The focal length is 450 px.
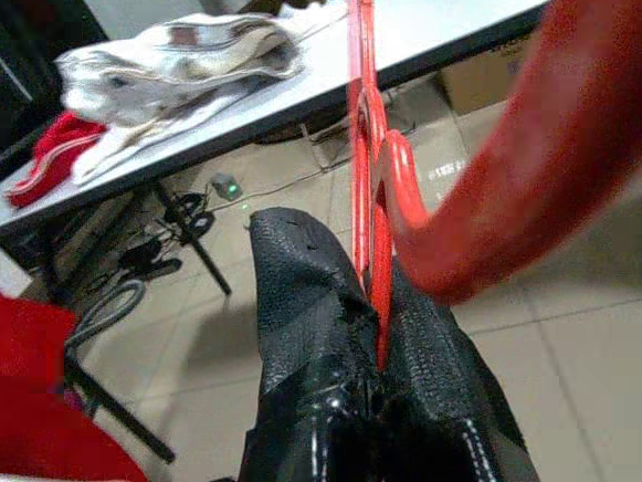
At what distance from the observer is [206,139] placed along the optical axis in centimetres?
52.2

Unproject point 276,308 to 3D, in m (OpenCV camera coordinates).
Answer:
(-0.008, 0.012, 0.077)

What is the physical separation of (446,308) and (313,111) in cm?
44.6

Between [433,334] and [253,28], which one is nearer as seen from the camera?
[433,334]

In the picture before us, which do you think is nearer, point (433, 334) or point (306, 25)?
point (433, 334)

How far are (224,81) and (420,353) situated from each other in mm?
593

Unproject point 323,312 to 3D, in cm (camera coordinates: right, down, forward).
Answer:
(0.0, 1.1, 6.9)

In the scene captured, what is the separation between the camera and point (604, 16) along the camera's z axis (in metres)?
0.038

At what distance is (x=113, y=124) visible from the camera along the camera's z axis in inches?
24.73

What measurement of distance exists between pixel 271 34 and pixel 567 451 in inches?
32.11

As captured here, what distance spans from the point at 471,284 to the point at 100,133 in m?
0.772

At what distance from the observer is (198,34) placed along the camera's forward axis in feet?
1.843

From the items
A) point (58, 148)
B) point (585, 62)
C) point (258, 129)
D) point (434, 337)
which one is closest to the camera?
point (585, 62)

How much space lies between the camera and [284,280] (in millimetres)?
78

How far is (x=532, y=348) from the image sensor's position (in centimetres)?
91.6

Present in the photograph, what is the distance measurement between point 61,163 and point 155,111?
0.585 ft

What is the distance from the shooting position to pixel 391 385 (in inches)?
2.50

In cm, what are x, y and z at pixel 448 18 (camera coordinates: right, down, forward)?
(13.9, -24.4, 48.0)

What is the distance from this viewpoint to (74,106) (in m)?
0.610

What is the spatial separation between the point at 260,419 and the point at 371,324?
0.021 metres

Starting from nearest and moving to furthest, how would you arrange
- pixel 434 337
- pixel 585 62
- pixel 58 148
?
1. pixel 585 62
2. pixel 434 337
3. pixel 58 148

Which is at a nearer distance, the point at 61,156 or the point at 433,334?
the point at 433,334

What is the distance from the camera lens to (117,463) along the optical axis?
2.625 feet
